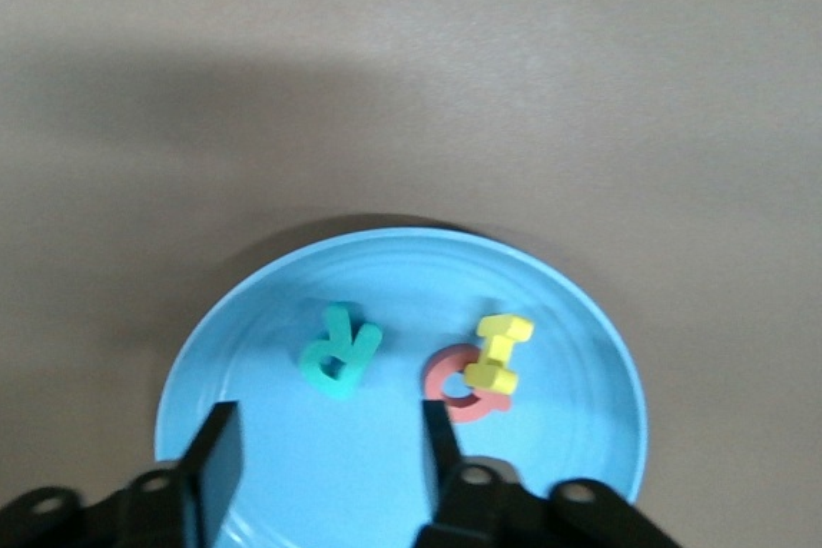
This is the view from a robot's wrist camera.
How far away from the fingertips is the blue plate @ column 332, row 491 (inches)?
4.0
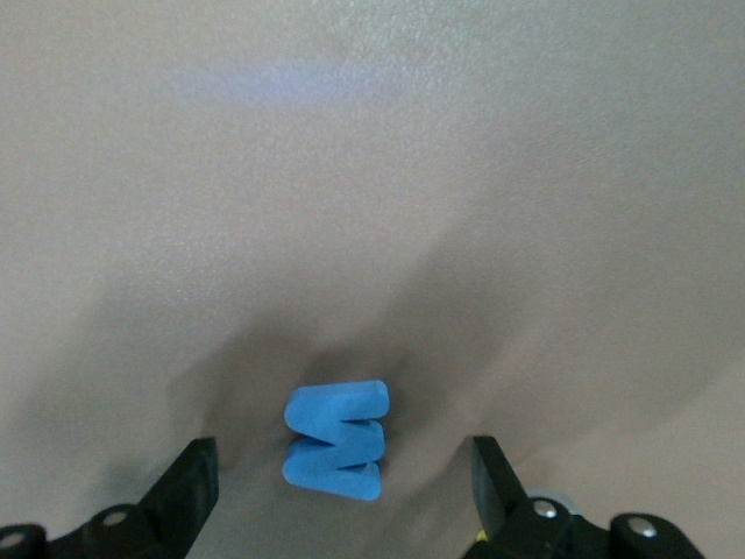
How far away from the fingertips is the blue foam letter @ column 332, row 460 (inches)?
1.0
